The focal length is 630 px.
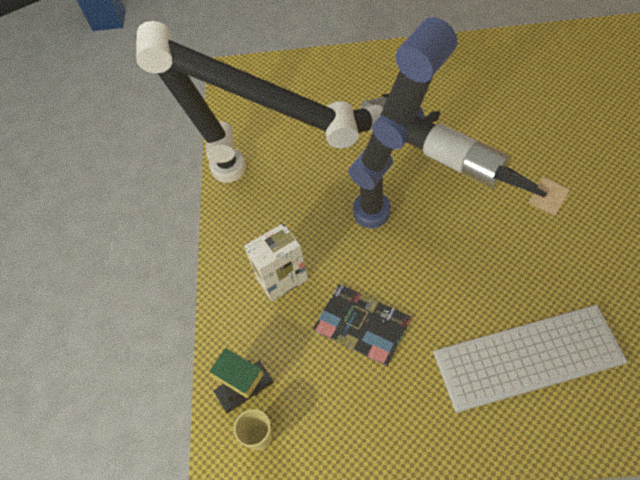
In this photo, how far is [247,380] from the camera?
1.217 metres

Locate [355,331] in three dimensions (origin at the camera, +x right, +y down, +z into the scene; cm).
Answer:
(7.5, 19.4, 134.1)

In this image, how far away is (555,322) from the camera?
51.41 inches

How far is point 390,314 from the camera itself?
1354 millimetres

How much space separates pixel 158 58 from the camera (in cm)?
121.1

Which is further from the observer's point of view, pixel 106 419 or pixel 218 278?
pixel 106 419

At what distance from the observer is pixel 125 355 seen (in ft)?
6.908

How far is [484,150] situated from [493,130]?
559 mm

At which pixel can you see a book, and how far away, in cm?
(362, 324), 134.8 cm

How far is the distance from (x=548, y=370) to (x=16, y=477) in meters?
1.612

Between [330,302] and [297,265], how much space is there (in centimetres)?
11.5

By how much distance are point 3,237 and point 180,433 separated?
1.063 metres

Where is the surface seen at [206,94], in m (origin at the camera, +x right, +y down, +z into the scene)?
(-0.310, -0.398, 1.726)

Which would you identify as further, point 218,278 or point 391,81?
point 391,81

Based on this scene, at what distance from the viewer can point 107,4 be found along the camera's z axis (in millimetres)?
2784

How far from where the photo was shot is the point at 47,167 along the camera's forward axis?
253.4cm

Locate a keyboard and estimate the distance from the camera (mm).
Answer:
(528, 358), 1273 mm

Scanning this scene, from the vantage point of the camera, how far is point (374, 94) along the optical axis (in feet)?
5.499
